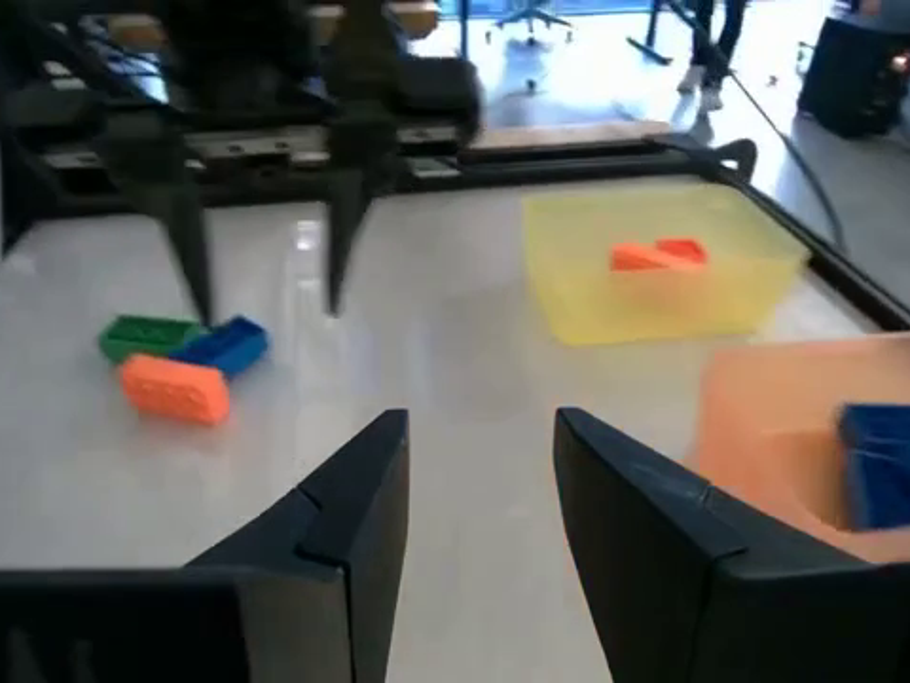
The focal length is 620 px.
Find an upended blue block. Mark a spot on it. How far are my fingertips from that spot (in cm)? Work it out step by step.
Where the fingertips would meet: pixel (497, 440), depth ≈ 10.9 cm
Upended blue block: pixel (234, 344), depth ≈ 42.6 cm
Forward = object depth - fingertip depth = 42.6 - 10.9 = 31.7 cm
Right of the fingertips ≈ -15.2 cm
Down from the fingertips ≈ -1.2 cm
Distance = √(forward² + right² + down²) = √(31.7² + (-15.2)² + (-1.2)²) = 35.2 cm
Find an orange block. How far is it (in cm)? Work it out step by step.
Position in the image: (173, 389)
Edges: (120, 378), (228, 400)
Apparent size = √((228 - 120)² + (400 - 378)²) = 110 px
Actual size ≈ 7.0 cm
Depth = focal length × actual size / apparent size = 620 × 7.0 / 110 = 39.5 cm
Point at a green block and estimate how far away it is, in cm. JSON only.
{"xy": [135, 334], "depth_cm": 43.6}
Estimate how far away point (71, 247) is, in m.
0.585
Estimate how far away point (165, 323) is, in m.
0.446
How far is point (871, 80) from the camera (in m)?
2.809
